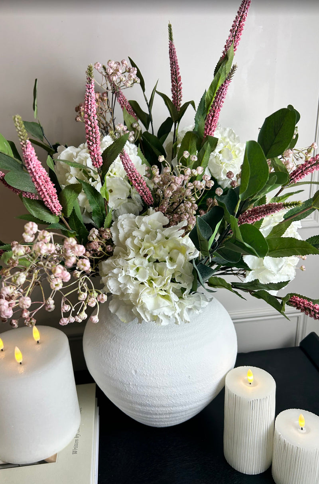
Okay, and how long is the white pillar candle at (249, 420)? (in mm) 189
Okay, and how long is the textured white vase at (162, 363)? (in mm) 259
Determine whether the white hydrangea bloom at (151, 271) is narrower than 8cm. no
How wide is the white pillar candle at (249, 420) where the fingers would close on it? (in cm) 8.8
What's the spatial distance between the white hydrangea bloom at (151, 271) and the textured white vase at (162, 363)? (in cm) 18.6
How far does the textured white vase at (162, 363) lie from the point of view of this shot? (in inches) 36.7
